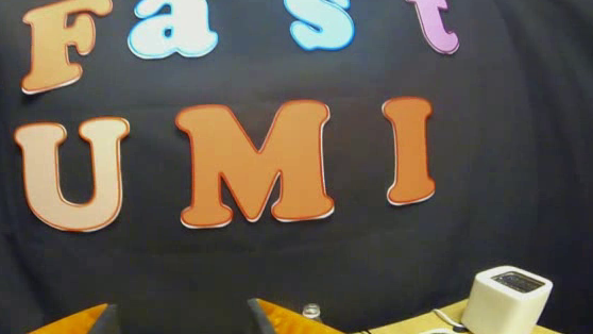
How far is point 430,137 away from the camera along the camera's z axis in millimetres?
838

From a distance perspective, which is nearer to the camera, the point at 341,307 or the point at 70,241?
the point at 70,241

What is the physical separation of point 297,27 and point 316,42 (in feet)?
0.198

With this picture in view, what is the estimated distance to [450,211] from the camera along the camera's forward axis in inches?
34.35

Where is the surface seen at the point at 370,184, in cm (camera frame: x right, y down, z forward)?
(18.0, 4.9, 80.4)

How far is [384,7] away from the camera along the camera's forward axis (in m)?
0.797

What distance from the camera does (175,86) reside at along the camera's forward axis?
69.5 centimetres

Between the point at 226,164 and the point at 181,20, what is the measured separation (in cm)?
39.4

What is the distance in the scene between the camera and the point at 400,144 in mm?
809

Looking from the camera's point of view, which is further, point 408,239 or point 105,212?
point 408,239

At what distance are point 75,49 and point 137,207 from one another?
461mm

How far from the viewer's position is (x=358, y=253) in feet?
2.656

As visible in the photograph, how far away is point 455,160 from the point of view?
86.4 centimetres

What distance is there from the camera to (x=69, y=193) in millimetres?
657

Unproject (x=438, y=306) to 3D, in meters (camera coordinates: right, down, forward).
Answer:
(0.477, 0.480, 0.907)

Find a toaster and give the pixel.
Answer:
[506,304]

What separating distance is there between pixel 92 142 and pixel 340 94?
58.2cm
